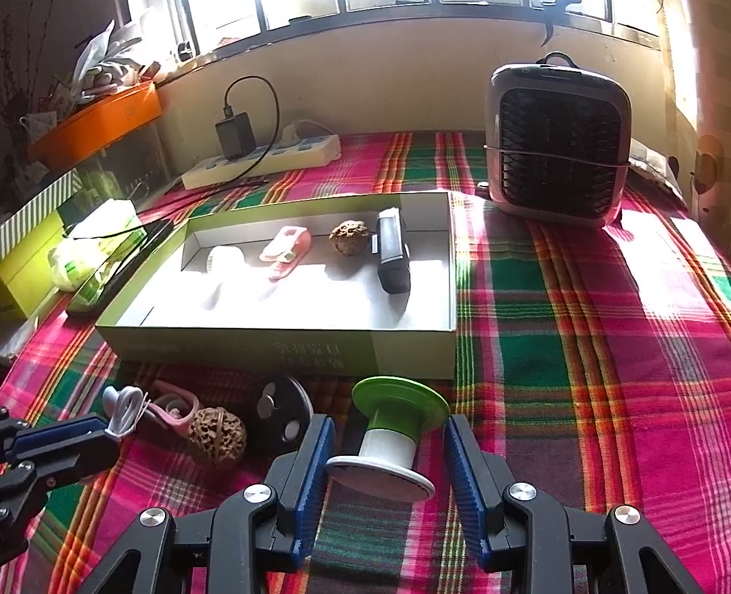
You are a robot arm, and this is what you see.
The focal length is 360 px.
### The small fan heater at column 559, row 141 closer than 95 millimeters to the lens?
No

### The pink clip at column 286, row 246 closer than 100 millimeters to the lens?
No

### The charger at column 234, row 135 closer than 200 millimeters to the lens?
No

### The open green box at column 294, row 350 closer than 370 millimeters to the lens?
Yes

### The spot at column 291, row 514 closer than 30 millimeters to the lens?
No

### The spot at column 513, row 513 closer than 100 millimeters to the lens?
Yes

